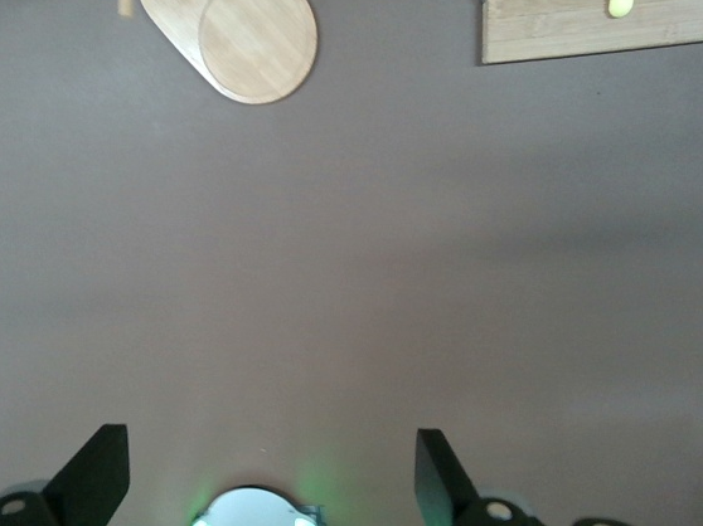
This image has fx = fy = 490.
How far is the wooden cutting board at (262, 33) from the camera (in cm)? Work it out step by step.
Real size ≈ 16.6 cm
Endpoints: (165, 33), (316, 33)
Size in the image = 316 - 165 = 151 px
Depth = focal length * real size / size in the image = 490 * 16.6 / 151 = 53.9 cm
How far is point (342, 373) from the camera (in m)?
0.659
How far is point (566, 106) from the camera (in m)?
0.542
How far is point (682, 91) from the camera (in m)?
0.532
